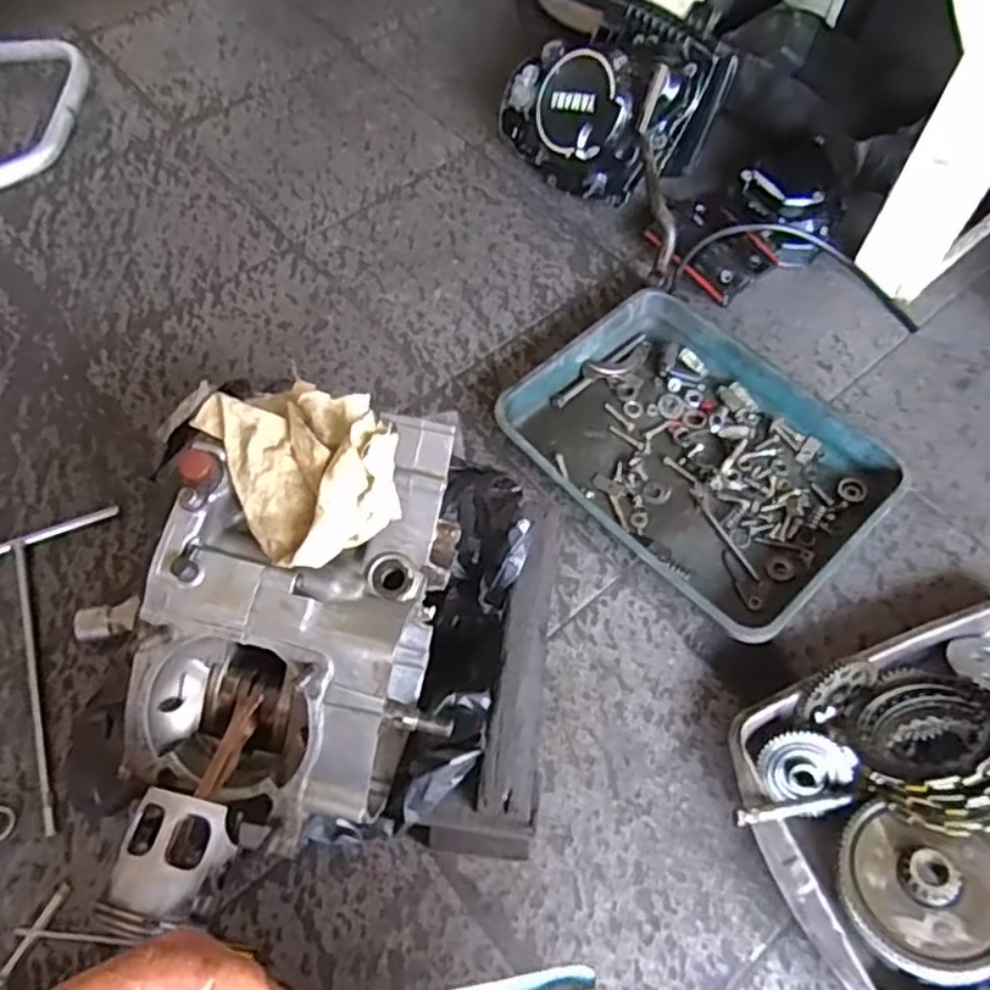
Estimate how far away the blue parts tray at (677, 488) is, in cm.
79.0
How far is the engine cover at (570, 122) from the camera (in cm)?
95.4
